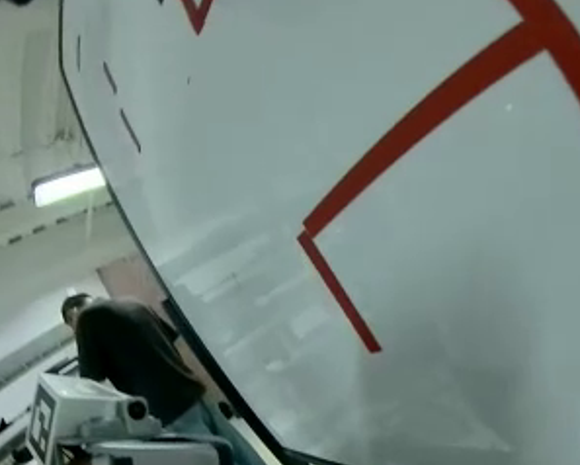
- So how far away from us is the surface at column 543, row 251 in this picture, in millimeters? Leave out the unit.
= 76
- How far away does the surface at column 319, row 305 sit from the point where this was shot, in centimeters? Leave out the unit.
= 18.1
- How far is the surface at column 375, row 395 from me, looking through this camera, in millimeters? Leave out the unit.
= 169
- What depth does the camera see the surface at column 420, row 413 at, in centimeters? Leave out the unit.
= 14.1
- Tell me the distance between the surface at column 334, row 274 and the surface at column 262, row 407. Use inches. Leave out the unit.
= 12.3
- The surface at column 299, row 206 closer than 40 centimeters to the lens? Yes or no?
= yes
